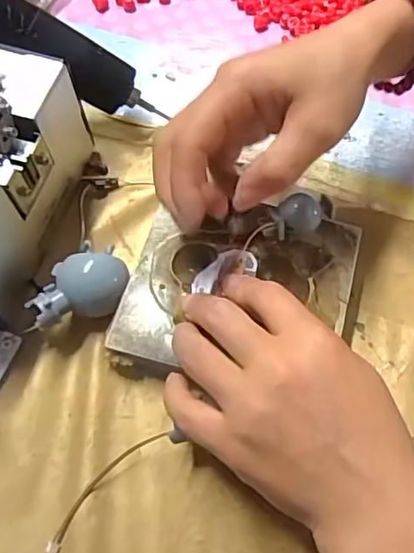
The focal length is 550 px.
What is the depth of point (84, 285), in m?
0.28
